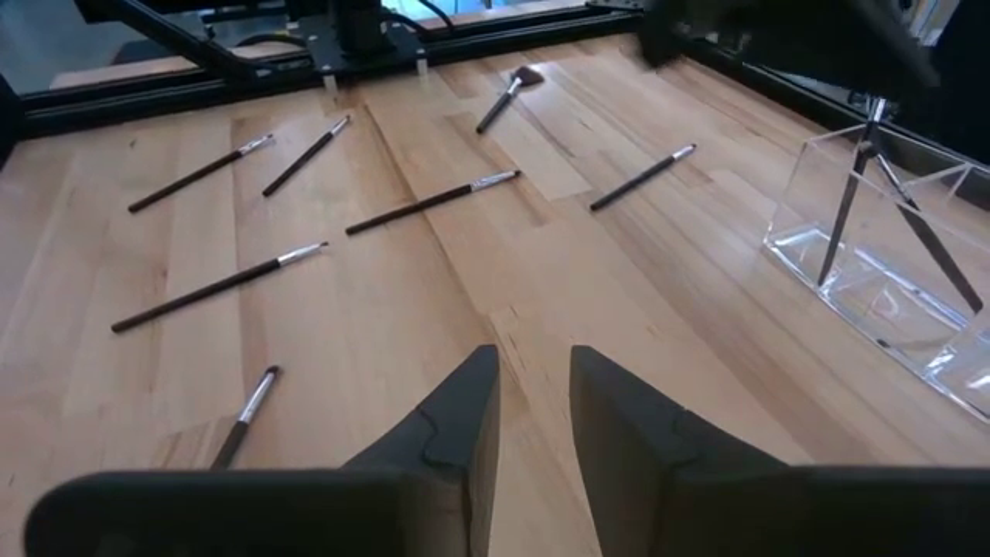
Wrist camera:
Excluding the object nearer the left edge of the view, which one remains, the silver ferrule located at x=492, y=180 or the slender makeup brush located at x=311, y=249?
the silver ferrule
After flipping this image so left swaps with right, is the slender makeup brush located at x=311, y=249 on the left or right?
right
